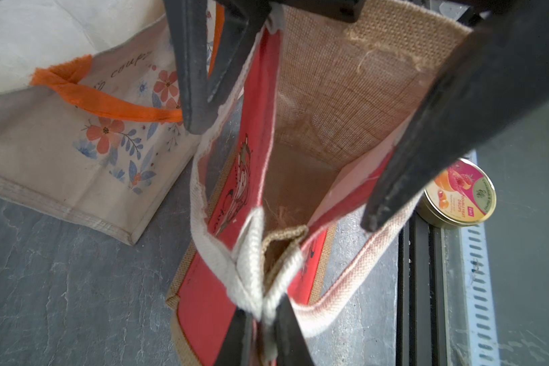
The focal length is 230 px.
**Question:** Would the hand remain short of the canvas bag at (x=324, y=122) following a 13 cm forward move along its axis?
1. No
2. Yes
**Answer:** 2

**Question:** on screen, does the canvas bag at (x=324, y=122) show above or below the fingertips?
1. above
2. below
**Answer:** 1

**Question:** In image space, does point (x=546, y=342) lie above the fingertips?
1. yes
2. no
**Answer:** 2

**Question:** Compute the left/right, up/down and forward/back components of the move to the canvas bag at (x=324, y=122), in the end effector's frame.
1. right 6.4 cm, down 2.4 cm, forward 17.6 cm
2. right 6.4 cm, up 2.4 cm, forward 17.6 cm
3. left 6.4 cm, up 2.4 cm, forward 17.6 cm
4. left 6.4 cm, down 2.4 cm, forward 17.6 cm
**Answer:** 2

